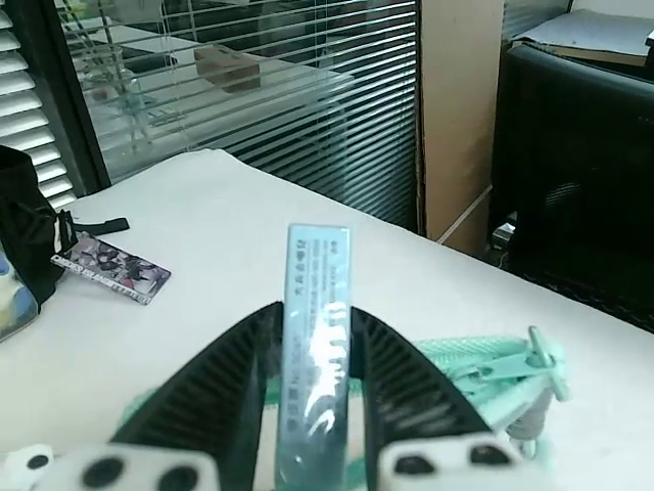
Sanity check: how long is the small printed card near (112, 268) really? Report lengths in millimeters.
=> 92 millimeters
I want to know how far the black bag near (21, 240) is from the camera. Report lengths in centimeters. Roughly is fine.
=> 40 centimeters
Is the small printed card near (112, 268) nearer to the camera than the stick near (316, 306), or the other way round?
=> The stick
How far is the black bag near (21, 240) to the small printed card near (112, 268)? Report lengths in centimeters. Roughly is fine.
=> 8 centimeters
